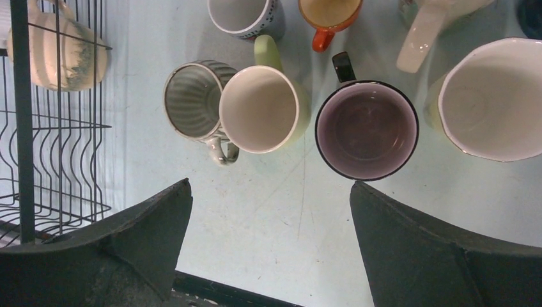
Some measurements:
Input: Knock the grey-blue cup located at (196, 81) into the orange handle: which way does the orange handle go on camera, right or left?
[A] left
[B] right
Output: [B]
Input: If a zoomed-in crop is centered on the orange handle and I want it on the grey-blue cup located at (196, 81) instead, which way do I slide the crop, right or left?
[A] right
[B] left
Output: [B]
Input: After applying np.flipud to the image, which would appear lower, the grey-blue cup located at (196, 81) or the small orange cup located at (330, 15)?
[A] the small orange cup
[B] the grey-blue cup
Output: [A]
